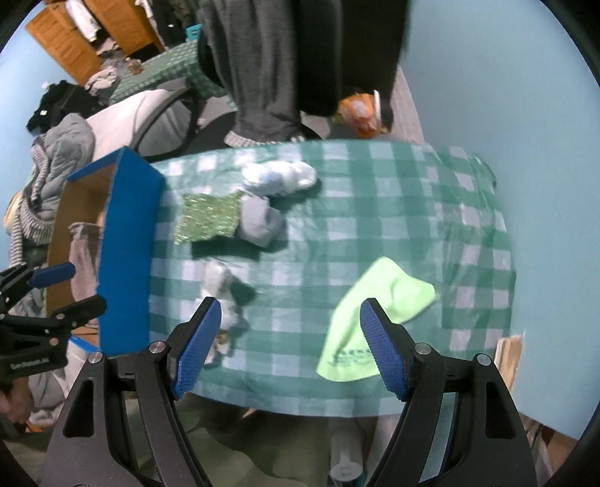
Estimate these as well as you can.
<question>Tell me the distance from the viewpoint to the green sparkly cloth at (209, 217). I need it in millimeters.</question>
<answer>292 millimeters, roughly.</answer>
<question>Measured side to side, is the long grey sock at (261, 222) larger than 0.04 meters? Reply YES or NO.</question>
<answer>YES</answer>
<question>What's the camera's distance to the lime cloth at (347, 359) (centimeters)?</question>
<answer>24.3 centimeters or so.</answer>
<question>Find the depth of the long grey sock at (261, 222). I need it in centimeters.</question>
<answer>27.3 centimeters, roughly.</answer>
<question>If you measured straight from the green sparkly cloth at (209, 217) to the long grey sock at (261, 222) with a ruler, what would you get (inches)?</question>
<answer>Best guess: 3.0 inches.</answer>
